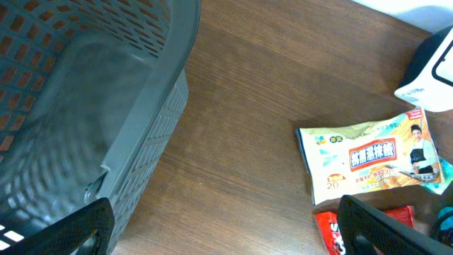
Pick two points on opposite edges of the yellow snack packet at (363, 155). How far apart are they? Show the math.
Actual size ≈ 20.9 cm
Endpoints: (306, 166), (433, 144)
Size in pixels = sqrt((433 - 306)^2 + (166 - 144)^2) = 129 px
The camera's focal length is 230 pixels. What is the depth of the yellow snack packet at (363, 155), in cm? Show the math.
Distance from the camera = focal length * actual size / size in pixels = 230 * 20.9 / 129 = 37.3 cm
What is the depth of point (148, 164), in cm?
30.5
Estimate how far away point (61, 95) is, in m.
0.399
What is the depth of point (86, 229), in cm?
7.7
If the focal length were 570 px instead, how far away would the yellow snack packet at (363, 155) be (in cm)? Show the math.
Distance from the camera = focal length * actual size / size in pixels = 570 * 20.9 / 129 = 92.3 cm
